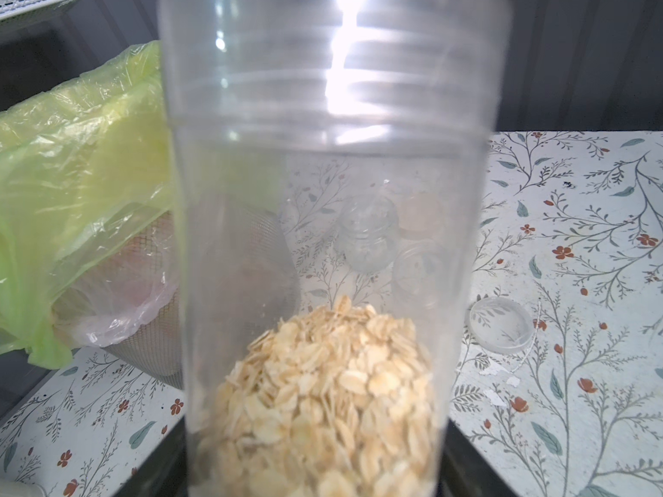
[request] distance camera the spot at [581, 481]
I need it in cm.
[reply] 22.7
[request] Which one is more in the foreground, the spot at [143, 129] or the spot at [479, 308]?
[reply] spot at [143, 129]
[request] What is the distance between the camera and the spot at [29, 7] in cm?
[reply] 26.4
